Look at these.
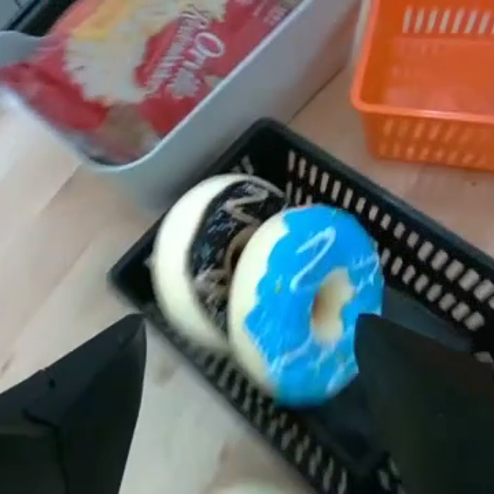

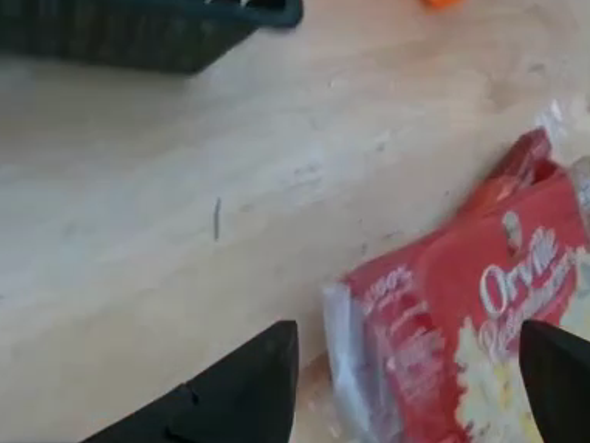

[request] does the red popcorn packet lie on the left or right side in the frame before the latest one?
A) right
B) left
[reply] B
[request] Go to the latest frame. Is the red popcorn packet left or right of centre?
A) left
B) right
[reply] B
